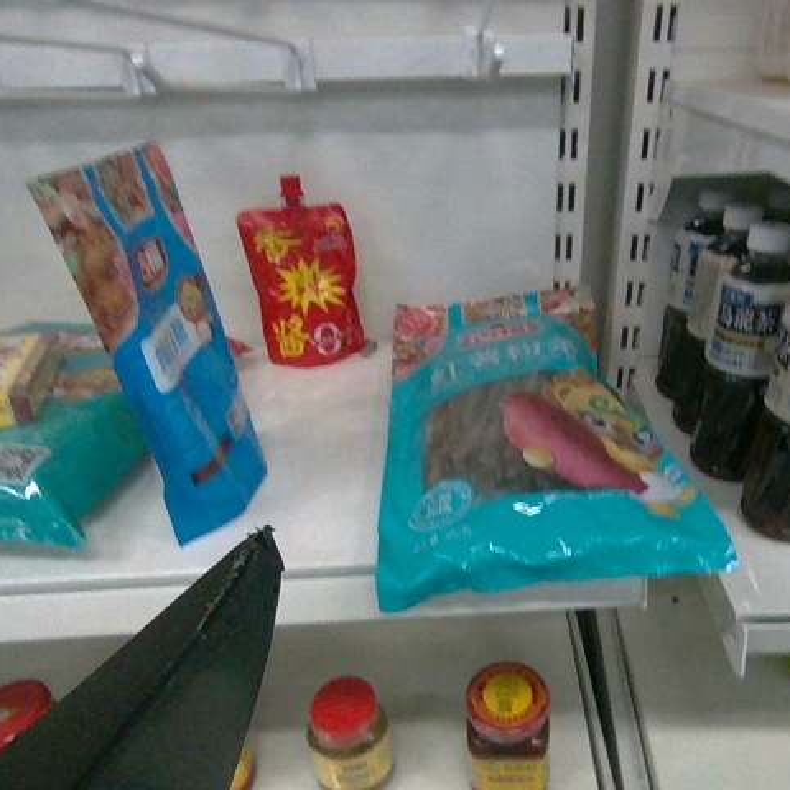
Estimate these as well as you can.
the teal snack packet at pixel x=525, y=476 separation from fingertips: 302 mm
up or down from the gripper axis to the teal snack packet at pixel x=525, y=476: down
